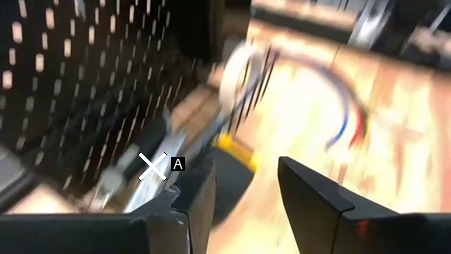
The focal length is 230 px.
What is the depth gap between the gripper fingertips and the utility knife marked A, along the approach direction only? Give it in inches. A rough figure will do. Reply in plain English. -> Close to 6 in.
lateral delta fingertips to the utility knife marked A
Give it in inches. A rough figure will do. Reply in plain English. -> Roughly 4 in to the left.
